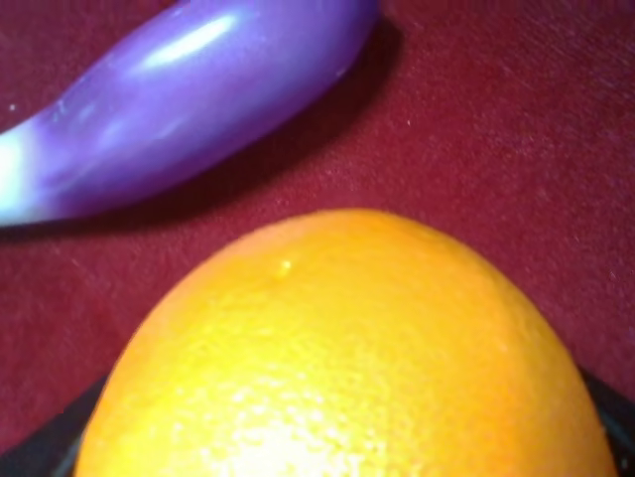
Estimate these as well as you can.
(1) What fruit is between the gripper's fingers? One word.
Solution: Orange
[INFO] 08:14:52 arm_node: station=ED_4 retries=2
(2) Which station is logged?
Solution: ED_4
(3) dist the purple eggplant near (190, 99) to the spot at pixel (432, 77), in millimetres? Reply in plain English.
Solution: ~88 mm
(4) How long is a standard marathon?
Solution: A standard marathon is about 42.2 kilometres long.
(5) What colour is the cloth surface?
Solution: Dark red
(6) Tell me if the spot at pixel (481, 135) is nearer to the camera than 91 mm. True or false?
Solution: false
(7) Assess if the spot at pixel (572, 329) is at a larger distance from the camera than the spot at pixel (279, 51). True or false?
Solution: true
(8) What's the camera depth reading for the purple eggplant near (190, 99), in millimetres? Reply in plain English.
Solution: Looks like 184 mm.
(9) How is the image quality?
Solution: It is somewhat soft and grainy, with bright glare on the shiny surfaces.
